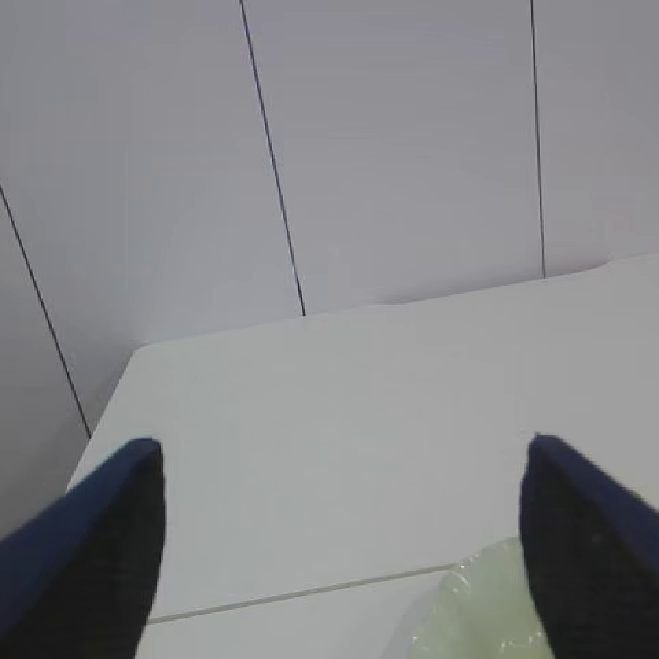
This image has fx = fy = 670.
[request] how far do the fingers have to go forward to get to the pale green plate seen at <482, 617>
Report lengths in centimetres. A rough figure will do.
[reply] 26 cm
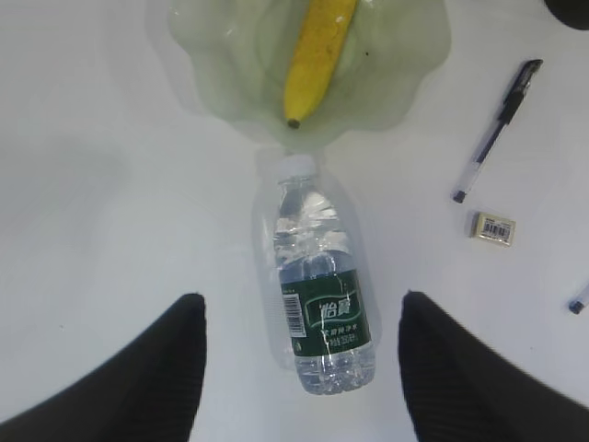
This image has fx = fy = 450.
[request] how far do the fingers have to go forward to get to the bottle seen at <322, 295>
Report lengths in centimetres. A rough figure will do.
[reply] 18 cm
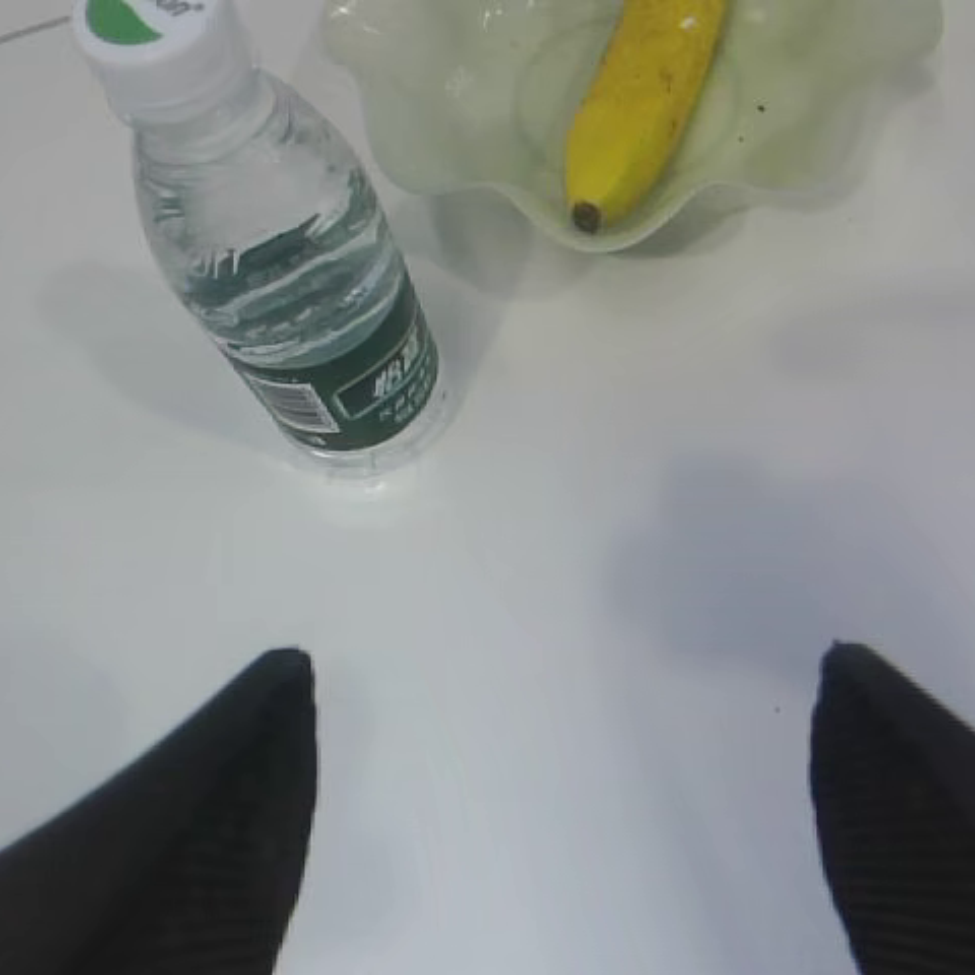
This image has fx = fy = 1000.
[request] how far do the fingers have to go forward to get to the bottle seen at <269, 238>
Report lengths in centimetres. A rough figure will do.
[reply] 14 cm
